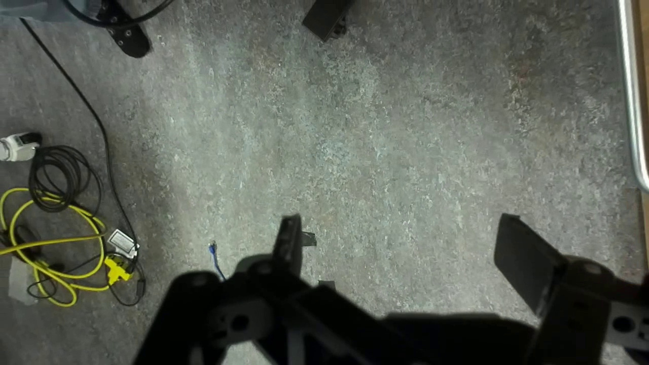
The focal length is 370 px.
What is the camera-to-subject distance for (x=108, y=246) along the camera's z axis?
4.229 feet

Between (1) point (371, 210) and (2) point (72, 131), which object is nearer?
(1) point (371, 210)

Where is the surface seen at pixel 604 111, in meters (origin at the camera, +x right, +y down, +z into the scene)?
(0.582, -0.150, 0.780)

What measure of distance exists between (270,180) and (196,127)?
0.270m

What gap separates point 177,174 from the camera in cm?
114.1

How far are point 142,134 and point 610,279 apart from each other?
48.57 inches

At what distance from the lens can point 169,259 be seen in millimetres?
1230

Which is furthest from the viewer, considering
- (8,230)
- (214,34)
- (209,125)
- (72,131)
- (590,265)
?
(8,230)

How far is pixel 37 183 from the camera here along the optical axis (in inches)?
51.32

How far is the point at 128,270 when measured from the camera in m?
1.281

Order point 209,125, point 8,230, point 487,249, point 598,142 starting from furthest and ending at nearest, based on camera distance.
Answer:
1. point 8,230
2. point 209,125
3. point 487,249
4. point 598,142

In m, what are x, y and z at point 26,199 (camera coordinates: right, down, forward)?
(-1.088, 0.059, 1.351)

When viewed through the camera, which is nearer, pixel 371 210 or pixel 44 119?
pixel 371 210

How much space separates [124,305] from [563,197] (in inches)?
55.82

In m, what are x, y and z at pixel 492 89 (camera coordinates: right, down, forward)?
(0.372, -0.210, 0.833)

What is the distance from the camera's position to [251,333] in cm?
11.6

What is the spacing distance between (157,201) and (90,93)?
0.393m

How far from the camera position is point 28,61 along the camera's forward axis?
1206mm

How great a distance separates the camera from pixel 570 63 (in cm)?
77.9

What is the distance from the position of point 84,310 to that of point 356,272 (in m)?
1.088

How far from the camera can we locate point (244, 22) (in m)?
0.969

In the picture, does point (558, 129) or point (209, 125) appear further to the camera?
point (209, 125)

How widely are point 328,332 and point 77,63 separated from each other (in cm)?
138.2
